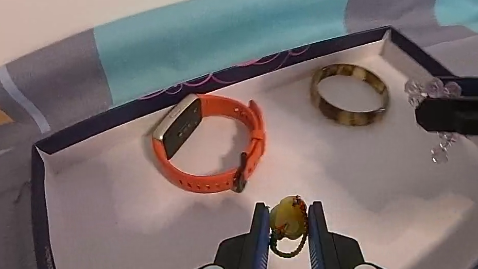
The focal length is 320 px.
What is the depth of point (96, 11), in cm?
21.0
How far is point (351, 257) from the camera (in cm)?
8.6
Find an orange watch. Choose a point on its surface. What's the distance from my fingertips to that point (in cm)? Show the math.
Where the fingertips would meet: at (285, 215), depth ≈ 13.1 cm
Orange watch: at (175, 127), depth ≈ 18.3 cm
Ahead = object depth - fingertip depth = 18.3 - 13.1 = 5.2 cm
Right of the fingertips ≈ -6.6 cm
Down from the fingertips ≈ -3.8 cm
Straight-line distance = √(ahead² + right² + down²) = √(5.2² + (-6.6)² + (-3.8)²) = 9.2 cm
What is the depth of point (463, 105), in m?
0.132
